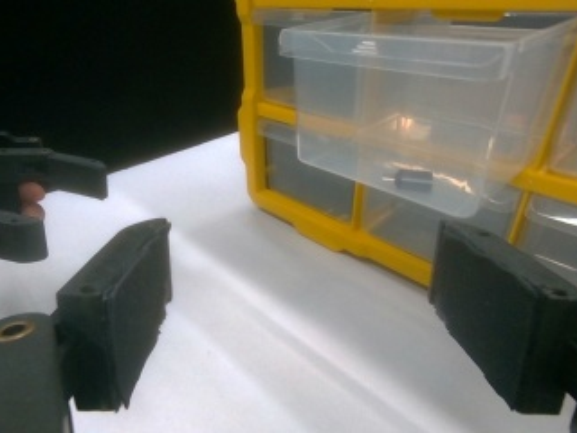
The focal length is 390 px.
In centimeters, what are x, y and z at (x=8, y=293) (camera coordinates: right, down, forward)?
(-24.1, 6.6, 32.0)

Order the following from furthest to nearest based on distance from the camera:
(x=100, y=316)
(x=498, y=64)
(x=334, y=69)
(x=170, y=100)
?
(x=170, y=100) → (x=334, y=69) → (x=498, y=64) → (x=100, y=316)

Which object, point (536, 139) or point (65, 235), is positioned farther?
point (65, 235)

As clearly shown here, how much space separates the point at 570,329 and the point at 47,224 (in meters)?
0.467

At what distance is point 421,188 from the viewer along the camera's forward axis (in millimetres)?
207

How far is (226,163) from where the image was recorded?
1.827 feet

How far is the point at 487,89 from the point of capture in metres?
0.171

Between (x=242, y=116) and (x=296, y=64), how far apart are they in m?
0.172

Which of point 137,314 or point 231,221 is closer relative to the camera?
point 137,314

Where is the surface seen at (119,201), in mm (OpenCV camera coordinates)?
(-204, -19, 461)

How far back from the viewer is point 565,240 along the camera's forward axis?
250mm

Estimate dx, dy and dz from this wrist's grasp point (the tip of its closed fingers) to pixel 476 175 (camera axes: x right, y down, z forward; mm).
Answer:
(86, -25, 75)

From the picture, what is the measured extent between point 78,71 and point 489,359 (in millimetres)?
600

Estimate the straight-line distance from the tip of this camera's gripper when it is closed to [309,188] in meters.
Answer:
0.281

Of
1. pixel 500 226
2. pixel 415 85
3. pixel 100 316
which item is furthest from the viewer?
pixel 500 226

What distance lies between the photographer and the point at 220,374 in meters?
0.256

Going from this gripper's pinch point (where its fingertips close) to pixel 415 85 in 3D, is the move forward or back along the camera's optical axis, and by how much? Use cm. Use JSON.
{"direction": "forward", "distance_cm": 8.0}

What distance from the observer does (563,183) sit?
0.228 meters

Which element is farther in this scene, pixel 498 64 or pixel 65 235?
pixel 65 235

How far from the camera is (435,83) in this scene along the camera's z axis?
18.6 cm

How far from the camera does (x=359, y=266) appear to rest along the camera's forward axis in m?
0.355

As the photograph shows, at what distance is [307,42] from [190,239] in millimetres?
247

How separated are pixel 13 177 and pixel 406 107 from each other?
0.240 meters

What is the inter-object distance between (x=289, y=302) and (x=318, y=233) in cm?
8.7

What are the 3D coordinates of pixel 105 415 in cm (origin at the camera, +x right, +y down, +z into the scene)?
(-11.0, 12.0, 22.8)

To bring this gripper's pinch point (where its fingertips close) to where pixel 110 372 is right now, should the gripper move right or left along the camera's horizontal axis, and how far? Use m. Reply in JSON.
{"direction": "left", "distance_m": 0.033}

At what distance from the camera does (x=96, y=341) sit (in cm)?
6.4
